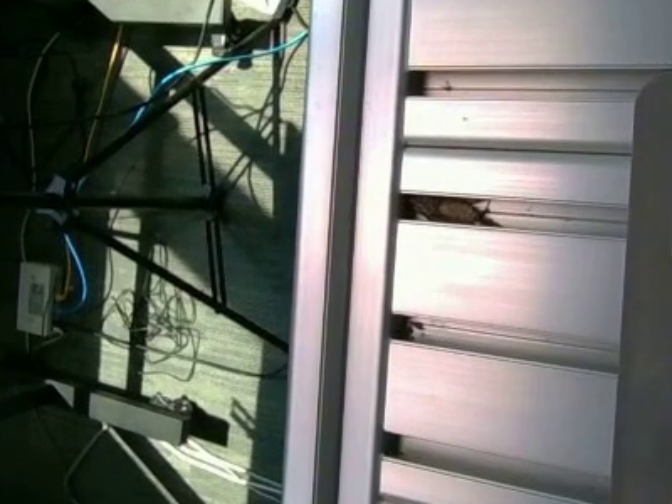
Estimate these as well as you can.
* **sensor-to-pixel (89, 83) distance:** 113.4 cm.
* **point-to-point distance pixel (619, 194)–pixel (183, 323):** 94.8 cm.
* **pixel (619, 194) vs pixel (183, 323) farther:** Pixel (183, 323).
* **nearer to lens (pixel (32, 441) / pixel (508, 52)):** Pixel (508, 52).
